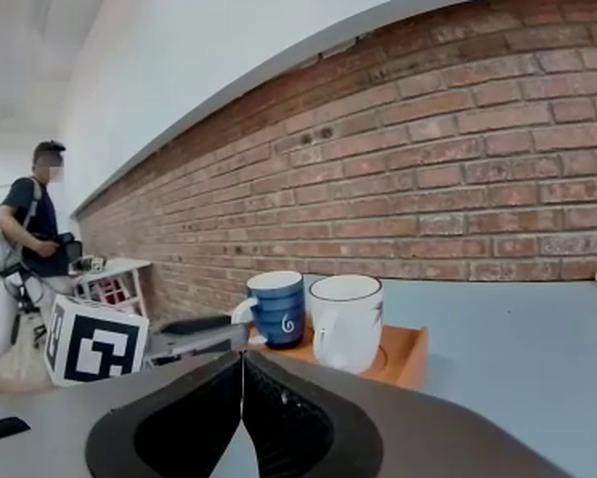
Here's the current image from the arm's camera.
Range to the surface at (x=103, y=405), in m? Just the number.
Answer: 0.052
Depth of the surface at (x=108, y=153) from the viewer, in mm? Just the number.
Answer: 1344
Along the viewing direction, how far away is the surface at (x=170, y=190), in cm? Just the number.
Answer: 119.2
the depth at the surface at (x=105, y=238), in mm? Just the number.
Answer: 2105
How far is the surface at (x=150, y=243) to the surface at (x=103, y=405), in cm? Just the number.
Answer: 169.3
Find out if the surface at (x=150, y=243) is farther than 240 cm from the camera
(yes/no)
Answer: no
